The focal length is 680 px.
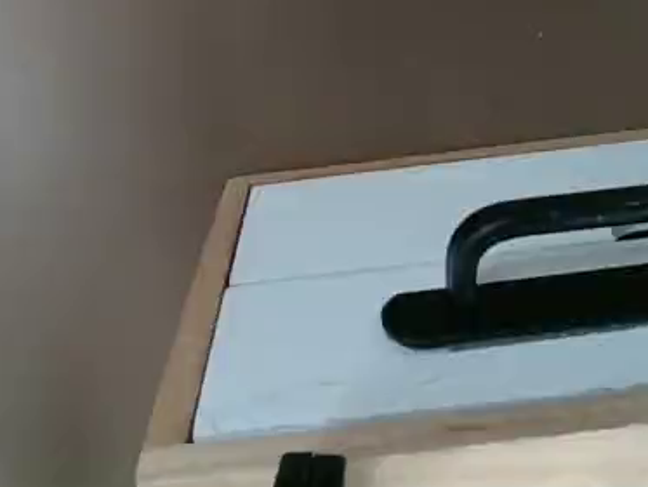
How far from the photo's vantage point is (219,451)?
16.4 cm

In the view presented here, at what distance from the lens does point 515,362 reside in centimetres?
18.4

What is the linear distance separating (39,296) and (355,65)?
0.212 meters

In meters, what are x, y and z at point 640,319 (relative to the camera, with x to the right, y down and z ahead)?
(0.090, 0.022, 0.188)

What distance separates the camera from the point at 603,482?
160mm

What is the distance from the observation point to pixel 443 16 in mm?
312

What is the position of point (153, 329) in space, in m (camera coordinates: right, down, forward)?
(-0.096, 0.049, 0.384)

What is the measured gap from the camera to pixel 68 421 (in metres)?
0.412

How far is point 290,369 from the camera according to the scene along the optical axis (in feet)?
0.637

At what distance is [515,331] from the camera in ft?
0.623

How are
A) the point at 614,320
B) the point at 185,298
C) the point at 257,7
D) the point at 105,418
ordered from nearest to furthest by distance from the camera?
the point at 614,320 < the point at 257,7 < the point at 185,298 < the point at 105,418

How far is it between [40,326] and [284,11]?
21.9cm

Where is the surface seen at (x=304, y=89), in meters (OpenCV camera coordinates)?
(-0.009, -0.073, 0.327)

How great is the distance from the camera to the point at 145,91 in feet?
1.071

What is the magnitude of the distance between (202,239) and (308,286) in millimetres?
139

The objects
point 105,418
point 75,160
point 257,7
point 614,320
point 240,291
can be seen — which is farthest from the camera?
point 105,418

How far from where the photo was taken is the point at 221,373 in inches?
7.74

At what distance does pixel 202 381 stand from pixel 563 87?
0.232 metres

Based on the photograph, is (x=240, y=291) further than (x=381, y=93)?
No

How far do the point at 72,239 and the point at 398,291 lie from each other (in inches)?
8.20

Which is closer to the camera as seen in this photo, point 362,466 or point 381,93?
point 362,466

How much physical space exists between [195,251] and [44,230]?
7.8 centimetres

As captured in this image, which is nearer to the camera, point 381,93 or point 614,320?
point 614,320
